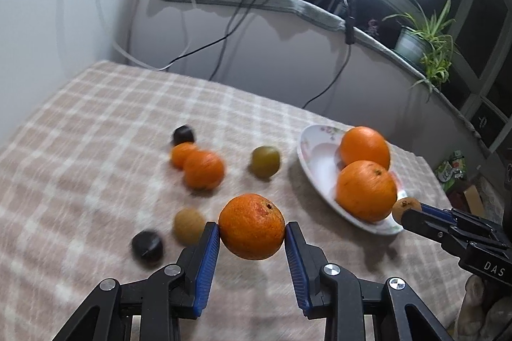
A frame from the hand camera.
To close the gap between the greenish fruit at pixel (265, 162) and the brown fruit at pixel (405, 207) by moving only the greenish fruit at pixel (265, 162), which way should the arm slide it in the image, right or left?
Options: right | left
right
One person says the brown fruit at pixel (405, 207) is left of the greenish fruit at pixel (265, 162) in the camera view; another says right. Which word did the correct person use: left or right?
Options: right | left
right
